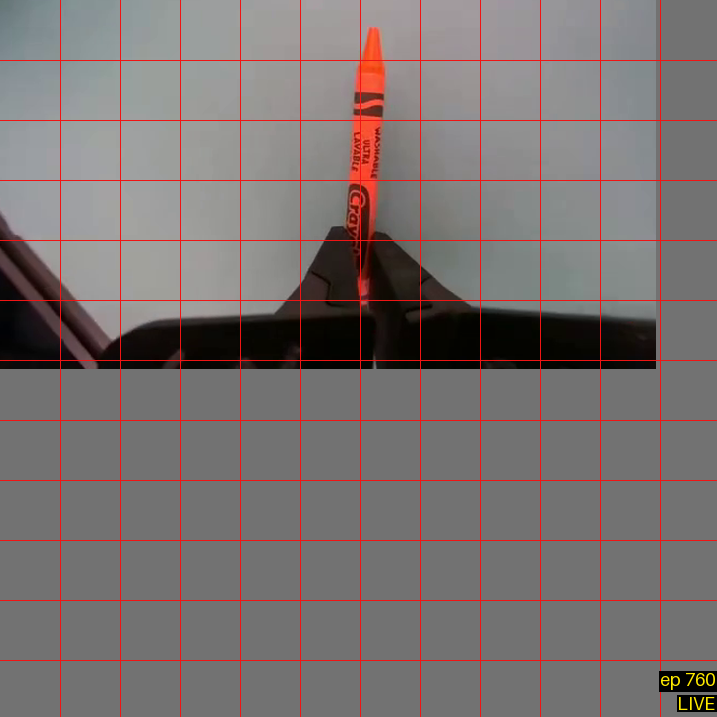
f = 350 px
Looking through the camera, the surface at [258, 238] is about 122mm away.
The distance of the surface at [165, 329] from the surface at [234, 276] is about 93mm.
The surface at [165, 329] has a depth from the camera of 35mm.
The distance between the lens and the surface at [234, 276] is 125mm.
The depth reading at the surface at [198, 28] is 124mm.
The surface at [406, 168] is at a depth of 109mm.
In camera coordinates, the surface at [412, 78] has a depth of 108mm.
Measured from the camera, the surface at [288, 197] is 119mm away.
